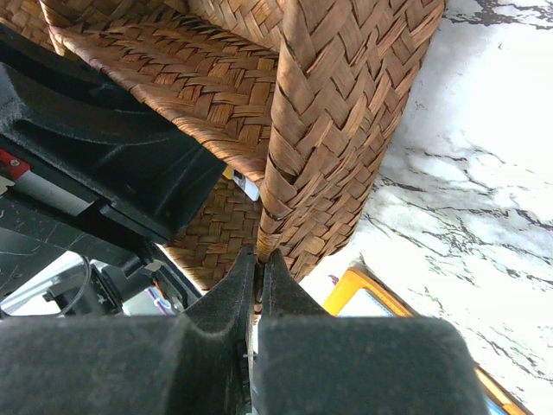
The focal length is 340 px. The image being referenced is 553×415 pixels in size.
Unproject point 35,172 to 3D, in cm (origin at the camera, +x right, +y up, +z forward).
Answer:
(-7.9, 1.2, 10.9)

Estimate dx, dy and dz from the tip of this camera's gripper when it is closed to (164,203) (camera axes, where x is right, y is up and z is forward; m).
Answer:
(-0.049, 0.023, 0.014)

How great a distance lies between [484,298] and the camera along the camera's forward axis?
154 mm

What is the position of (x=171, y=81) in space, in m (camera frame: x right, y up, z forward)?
(-0.046, 0.054, 0.143)

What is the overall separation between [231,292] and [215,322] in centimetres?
2.3

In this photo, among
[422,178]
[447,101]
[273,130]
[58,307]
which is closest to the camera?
[273,130]

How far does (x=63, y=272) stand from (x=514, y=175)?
50.9 centimetres

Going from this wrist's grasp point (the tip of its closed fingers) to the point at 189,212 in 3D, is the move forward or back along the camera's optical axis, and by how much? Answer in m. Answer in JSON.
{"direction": "forward", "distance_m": 0.029}

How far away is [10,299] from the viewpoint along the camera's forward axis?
1.279ft

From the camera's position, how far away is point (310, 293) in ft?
0.833

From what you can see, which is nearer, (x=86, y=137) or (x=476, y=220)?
(x=86, y=137)

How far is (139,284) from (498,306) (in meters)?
0.485

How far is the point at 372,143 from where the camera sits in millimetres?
134

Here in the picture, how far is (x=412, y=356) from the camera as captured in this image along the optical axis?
1.20 inches

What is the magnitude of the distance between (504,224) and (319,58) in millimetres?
103

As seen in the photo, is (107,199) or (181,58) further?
(181,58)

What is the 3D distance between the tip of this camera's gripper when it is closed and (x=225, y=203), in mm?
86

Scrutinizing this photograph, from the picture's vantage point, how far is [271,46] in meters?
0.170

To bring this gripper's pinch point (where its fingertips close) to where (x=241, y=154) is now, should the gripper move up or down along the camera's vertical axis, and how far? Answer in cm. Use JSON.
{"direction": "up", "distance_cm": 3.8}

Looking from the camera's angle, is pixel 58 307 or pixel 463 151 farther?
pixel 58 307

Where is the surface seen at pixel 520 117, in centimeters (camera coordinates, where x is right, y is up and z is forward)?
(8.2, 3.1, 11.3)

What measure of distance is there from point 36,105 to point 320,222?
106 millimetres

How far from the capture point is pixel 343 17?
82mm

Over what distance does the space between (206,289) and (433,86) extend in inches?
5.52

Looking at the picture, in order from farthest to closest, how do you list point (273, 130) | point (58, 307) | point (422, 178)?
point (58, 307), point (422, 178), point (273, 130)

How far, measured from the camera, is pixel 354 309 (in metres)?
0.210

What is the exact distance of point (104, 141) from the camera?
0.113 metres
